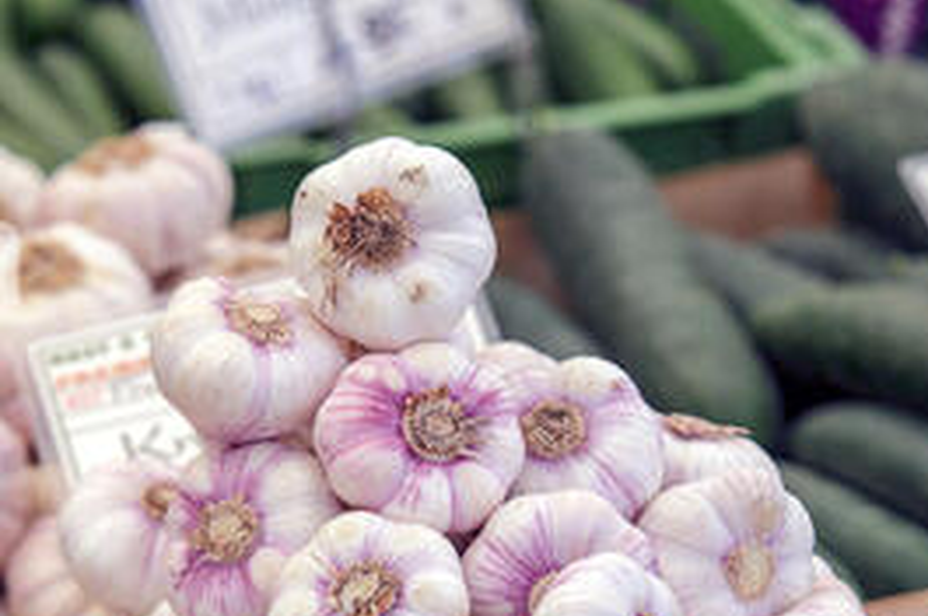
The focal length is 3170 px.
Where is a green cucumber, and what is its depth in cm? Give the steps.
Pixel: (642, 281)
Opposite edges: (534, 134), (761, 442)
Apparent span = √((761 - 534)² + (442 - 134)²) = 383 px
Real span ≈ 18.0 cm
Distance = focal length · real span / apparent span = 3170 · 18.0 / 383 = 149.0 cm
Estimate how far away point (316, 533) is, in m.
0.926
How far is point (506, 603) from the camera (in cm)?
92.5
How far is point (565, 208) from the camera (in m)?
1.551
